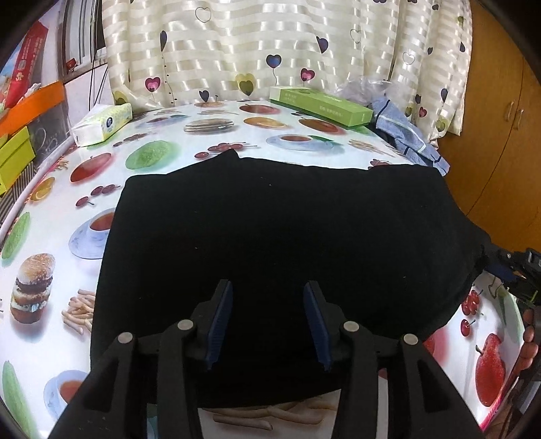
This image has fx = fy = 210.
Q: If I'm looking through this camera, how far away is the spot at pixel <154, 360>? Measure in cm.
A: About 6.0 centimetres.
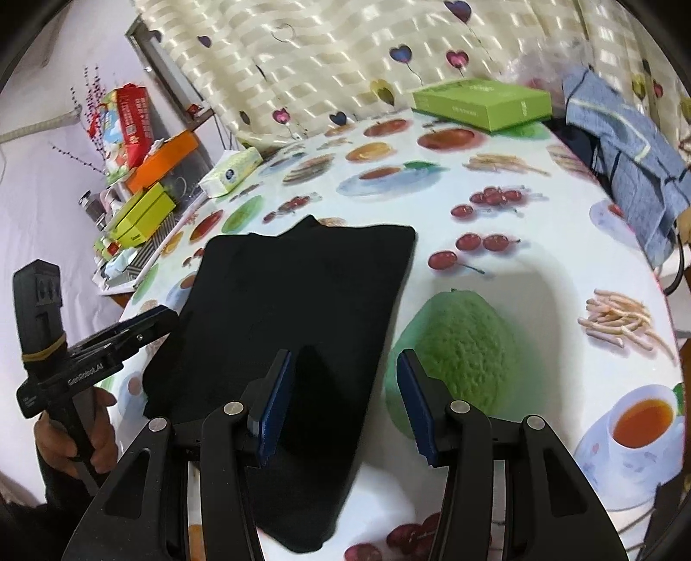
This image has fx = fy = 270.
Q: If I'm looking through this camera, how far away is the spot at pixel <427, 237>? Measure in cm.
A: About 19.6 centimetres.
